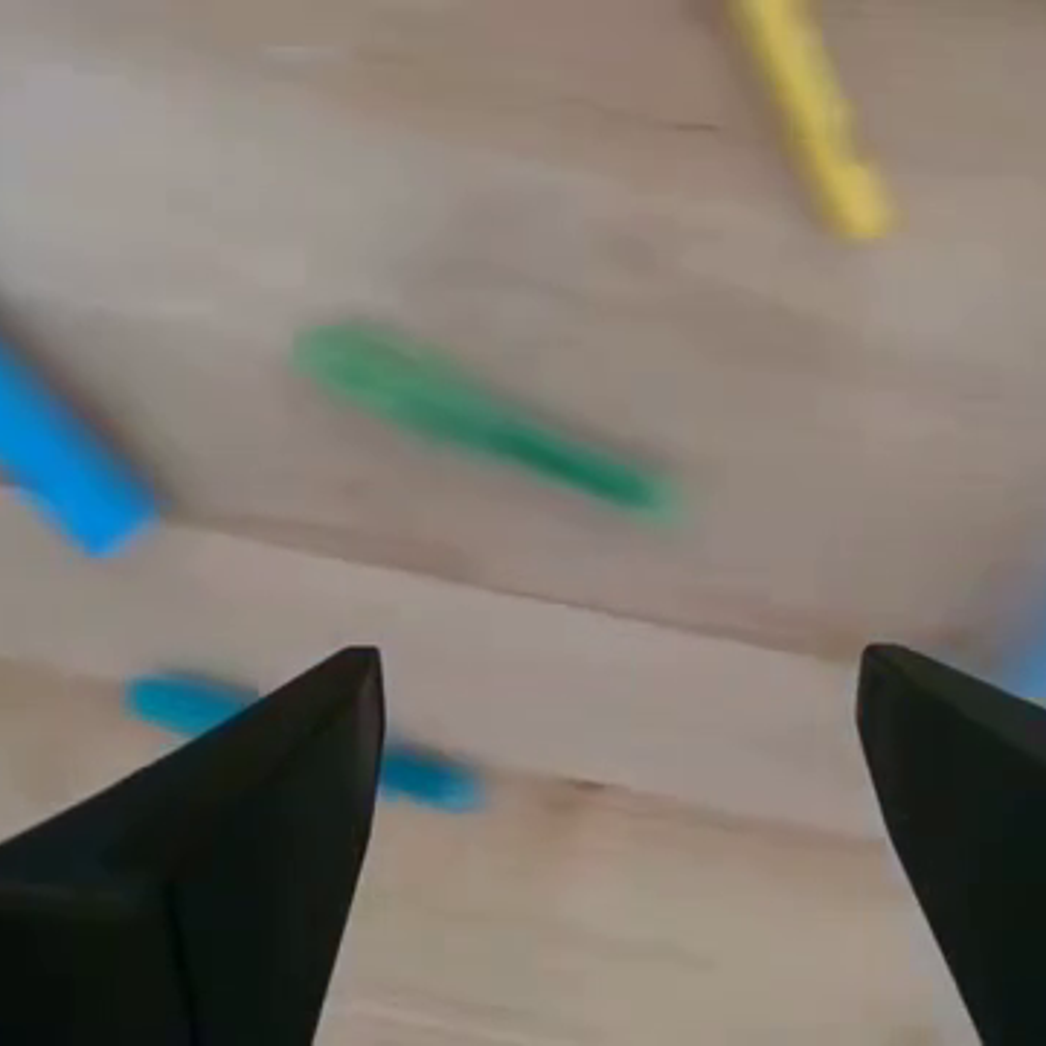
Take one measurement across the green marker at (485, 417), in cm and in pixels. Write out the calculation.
Physical size ~ 8.7 cm
Edges: (302, 338), (672, 499)
Size in pixels = sqrt((672 - 302)**2 + (499 - 338)**2) = 404 px
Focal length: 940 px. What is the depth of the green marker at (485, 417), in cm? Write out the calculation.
Depth = focal length * physical size / size in pixels = 940 * 8.7 / 404 = 20.2 cm
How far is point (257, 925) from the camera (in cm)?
7.1
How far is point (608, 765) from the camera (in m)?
0.235
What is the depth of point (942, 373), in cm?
19.5
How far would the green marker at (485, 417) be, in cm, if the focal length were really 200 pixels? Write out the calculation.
Depth = focal length * physical size / size in pixels = 200 * 8.7 / 404 = 4.3 cm
